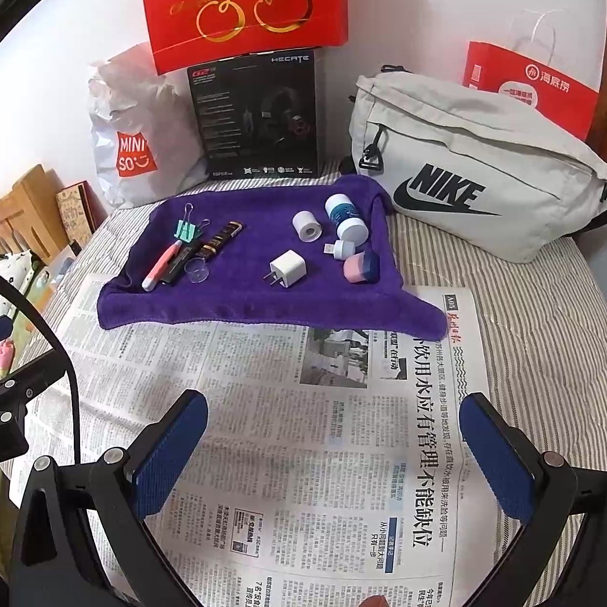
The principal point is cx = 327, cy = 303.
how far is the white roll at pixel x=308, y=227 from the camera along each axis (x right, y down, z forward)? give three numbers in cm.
(-3.2, -9.9, 35.3)
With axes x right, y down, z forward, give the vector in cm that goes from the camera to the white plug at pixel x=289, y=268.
(-4.7, -4.1, 30.7)
